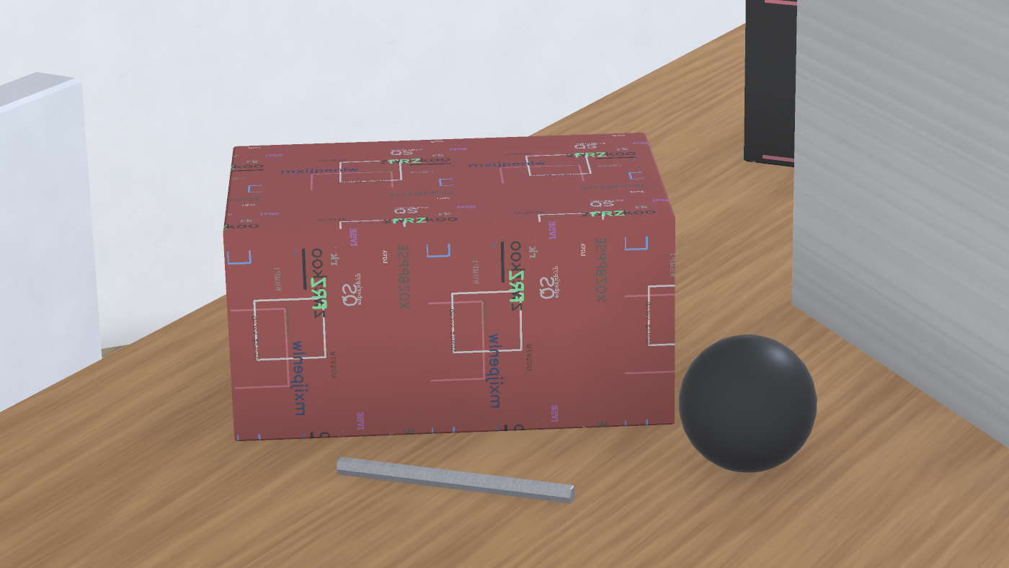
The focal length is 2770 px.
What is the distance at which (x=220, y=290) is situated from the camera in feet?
11.124

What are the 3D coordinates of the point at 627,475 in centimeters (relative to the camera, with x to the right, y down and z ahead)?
(3.6, 5.5, 80.2)

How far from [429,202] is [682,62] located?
0.413 m

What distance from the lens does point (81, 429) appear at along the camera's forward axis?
84.1 cm

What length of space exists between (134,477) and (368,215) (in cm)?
10.3

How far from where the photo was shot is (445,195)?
833 millimetres

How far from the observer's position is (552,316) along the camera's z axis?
82.1 centimetres

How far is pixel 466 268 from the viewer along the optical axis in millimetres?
815

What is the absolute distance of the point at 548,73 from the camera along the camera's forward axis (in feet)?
11.389

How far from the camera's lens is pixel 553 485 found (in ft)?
2.575

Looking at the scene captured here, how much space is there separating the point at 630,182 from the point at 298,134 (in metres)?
2.545

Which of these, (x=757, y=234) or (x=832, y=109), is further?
(x=757, y=234)

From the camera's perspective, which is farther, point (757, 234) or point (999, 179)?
point (757, 234)

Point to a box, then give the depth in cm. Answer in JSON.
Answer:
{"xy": [449, 287], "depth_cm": 81.7}

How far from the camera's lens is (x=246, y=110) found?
333.0cm

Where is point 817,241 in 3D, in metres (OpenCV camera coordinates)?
(0.103, -0.014, 0.908)

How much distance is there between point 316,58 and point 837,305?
8.140 ft
